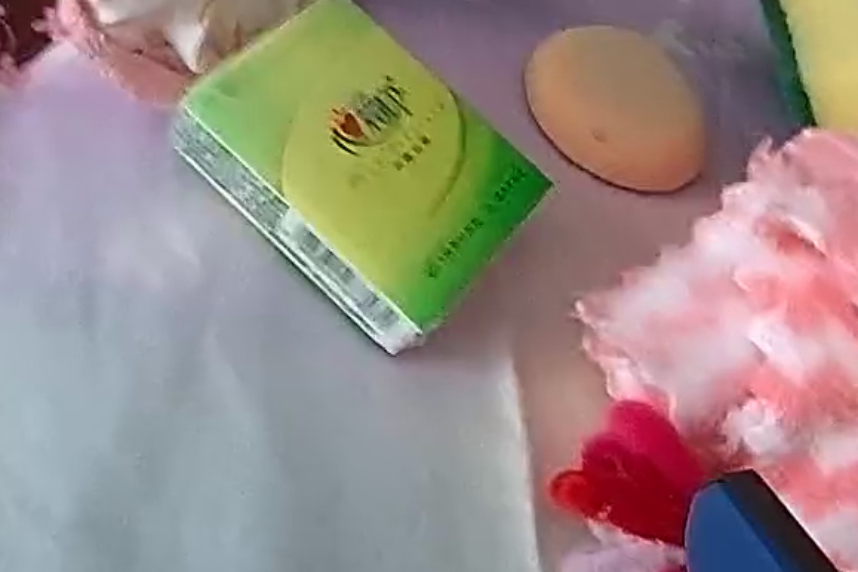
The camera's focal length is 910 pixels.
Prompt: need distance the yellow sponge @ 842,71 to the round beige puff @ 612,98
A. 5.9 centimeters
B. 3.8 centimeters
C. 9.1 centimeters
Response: A.

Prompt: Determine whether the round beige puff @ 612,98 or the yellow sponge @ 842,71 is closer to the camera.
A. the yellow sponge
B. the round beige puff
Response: A.

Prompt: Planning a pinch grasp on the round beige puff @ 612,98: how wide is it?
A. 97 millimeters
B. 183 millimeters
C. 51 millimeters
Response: C.

